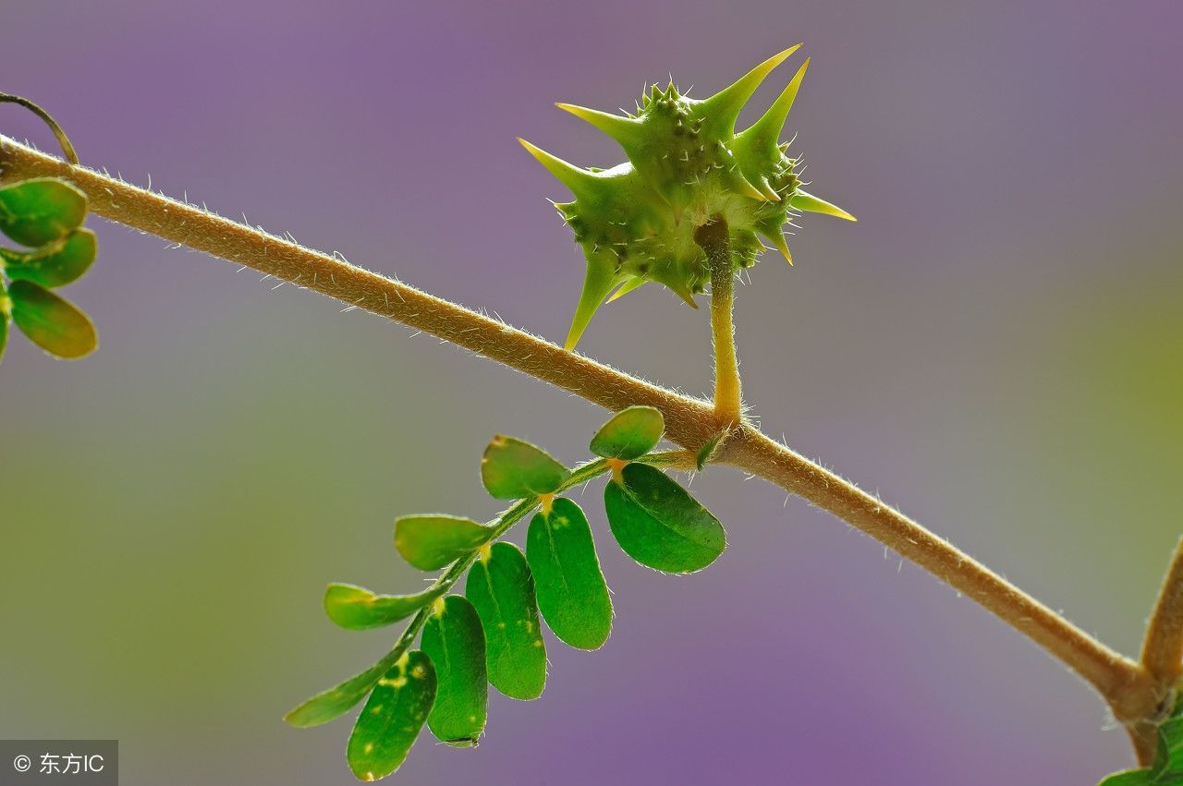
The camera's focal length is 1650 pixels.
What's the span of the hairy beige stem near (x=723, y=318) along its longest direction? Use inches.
Around 0.4 in, longest side.
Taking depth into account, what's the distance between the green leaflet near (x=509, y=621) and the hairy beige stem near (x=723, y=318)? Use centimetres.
Best guess: 1.8 cm.
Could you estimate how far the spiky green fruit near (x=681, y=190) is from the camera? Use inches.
Roughly 3.2 in.
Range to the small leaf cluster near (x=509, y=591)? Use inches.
The depth is 3.2 in.
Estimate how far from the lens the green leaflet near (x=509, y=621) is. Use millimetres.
It's about 81 mm away.
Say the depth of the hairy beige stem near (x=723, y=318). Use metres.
Estimated at 0.082 m.
